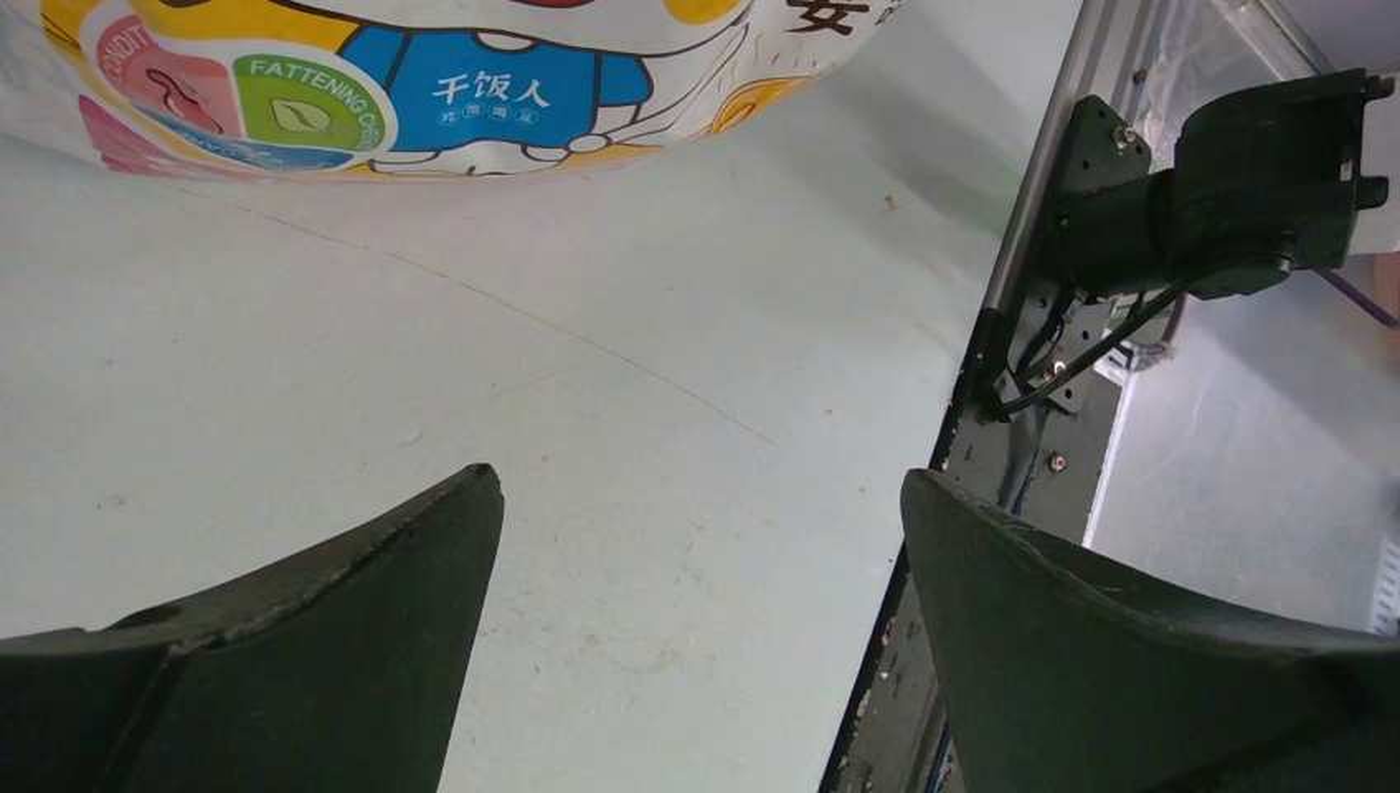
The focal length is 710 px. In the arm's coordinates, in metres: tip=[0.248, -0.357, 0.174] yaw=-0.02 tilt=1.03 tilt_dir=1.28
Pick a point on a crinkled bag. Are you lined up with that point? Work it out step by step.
Crinkled bag: at (207, 90)
Where the gripper would land if lowered vertically: (535, 472)
Gap right in the picture ≈ -0.097 m
Gap up in the picture ≈ 0.080 m
Picture right, in the arm's axes = (cos(yaw), sin(yaw)) = (cos(-0.02), sin(-0.02)) = (1.000, -0.020)
Picture up, in the arm's axes = (-sin(yaw), cos(yaw)) = (0.020, 1.000)
Move = gap right * picture right + gap up * picture up = -0.097 * (1.000, -0.020) + 0.080 * (0.020, 1.000) = (-0.095, 0.082) m
New position = tip + move = (0.248, -0.357) + (-0.095, 0.082) = (0.153, -0.275) m
Length of the move = sqrt((-0.095)^2 + 0.082^2) = 0.125 m
Lined up (within 0.02 m)? 0.125 >= 0.02, so no
